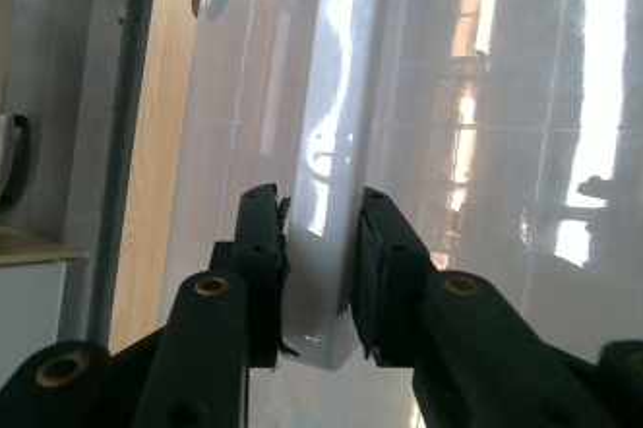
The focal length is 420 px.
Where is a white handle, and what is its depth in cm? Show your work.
Pixel: (320, 254)
Edges: (298, 160), (364, 167)
Size in the image = sqrt((364 - 298)**2 + (167 - 160)**2) = 66 px
Real size ~ 1.5 cm
Distance from the camera = focal length * real size / size in the image = 420 * 1.5 / 66 = 9.5 cm
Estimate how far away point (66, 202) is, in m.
1.534
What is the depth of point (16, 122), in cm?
172.0
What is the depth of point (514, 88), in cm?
26.0
